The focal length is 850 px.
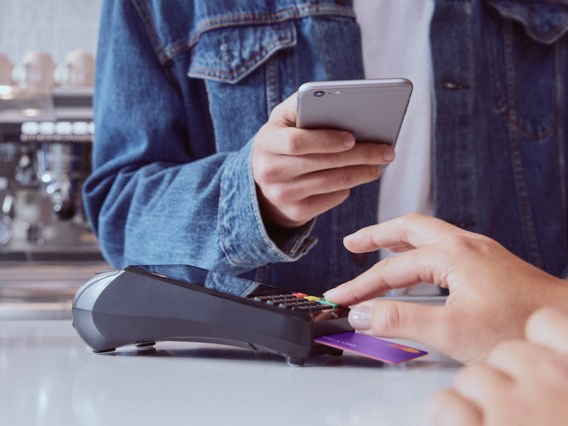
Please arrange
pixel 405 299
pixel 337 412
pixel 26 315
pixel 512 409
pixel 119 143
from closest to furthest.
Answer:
pixel 512 409
pixel 337 412
pixel 405 299
pixel 119 143
pixel 26 315

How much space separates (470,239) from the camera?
58 cm

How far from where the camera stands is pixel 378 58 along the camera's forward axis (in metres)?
1.08

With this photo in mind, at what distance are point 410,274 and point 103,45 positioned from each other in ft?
2.07

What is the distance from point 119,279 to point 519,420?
0.38 m

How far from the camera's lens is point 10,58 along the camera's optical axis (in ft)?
9.23

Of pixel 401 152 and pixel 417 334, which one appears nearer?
pixel 417 334

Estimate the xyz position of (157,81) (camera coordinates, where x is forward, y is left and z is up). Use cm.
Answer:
(103, 16, 16)

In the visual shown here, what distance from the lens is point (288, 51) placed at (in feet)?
3.41

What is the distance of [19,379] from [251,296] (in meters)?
0.17

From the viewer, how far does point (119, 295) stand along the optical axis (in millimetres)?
597

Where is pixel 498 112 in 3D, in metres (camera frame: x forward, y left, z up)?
(1.12, -0.28, 0.13)

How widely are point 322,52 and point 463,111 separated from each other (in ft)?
0.64

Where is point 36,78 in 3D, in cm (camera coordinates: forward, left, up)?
(227, 67, 37)

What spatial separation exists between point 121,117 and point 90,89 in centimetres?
118

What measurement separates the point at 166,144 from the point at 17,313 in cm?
100

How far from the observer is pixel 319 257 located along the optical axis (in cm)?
103

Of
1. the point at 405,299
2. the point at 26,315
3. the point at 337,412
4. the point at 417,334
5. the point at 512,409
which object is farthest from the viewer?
the point at 26,315

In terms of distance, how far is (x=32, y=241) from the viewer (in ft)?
6.80

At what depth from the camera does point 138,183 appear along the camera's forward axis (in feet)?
3.23

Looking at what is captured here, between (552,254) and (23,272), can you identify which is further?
(23,272)

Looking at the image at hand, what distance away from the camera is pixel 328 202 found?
0.80 m

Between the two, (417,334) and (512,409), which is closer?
(512,409)
